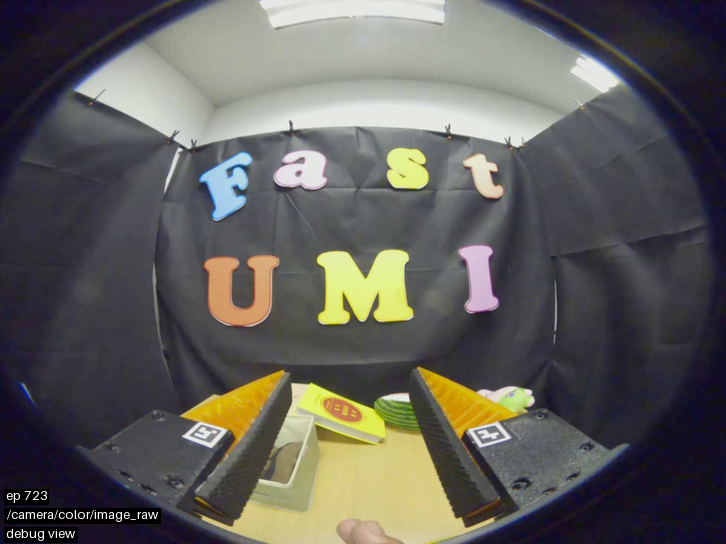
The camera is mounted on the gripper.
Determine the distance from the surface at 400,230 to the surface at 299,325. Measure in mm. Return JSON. {"answer_mm": 572}
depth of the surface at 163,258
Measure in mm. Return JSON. {"answer_mm": 856}
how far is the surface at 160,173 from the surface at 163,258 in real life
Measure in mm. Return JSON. {"answer_mm": 530}
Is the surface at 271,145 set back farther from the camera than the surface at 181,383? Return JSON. {"answer": true}
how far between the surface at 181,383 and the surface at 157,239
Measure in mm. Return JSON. {"answer_mm": 798}
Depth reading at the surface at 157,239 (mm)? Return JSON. {"answer_mm": 858}
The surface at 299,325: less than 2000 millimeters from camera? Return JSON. {"answer": true}
